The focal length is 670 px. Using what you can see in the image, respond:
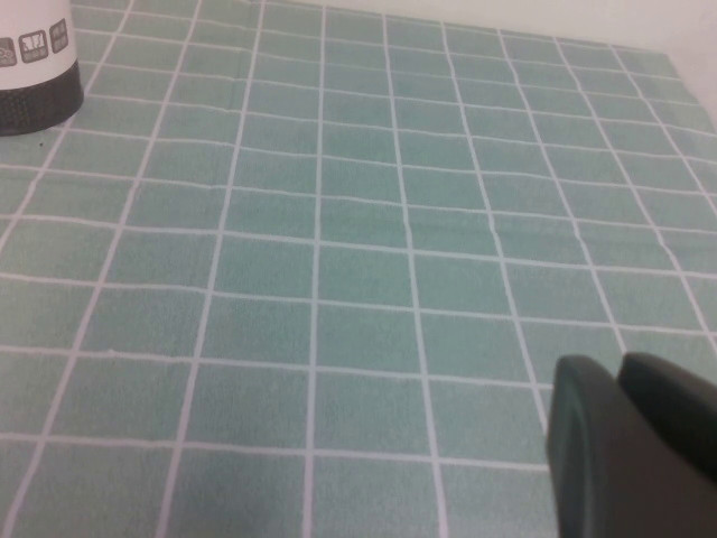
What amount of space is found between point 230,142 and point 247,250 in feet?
0.357

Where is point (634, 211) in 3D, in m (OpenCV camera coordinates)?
(0.192, -0.044, 0.458)

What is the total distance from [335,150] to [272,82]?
0.099 meters

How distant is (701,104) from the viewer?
61.4 cm

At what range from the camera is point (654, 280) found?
1.318 ft

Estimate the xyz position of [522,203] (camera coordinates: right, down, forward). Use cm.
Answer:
(11.4, -4.8, 44.3)

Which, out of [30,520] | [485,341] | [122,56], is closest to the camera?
[30,520]

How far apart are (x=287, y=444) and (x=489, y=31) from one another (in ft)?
1.652

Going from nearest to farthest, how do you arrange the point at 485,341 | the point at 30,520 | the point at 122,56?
the point at 30,520 < the point at 485,341 < the point at 122,56

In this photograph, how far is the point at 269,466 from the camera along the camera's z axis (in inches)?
10.63

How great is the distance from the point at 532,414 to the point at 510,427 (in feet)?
0.051

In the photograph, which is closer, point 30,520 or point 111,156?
point 30,520

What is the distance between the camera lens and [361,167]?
446 millimetres

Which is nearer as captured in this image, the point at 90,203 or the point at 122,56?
the point at 90,203

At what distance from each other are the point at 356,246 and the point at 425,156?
4.63 inches

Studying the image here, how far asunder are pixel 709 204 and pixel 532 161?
0.127 metres

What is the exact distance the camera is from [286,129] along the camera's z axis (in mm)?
467

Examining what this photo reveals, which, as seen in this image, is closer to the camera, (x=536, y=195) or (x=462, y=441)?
(x=462, y=441)

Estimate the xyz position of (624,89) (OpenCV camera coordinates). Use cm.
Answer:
(24.4, -16.6, 60.2)

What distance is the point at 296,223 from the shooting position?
38.9cm

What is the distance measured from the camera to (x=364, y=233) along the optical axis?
0.394 meters

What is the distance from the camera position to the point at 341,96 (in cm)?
51.2

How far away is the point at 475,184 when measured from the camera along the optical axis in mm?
451
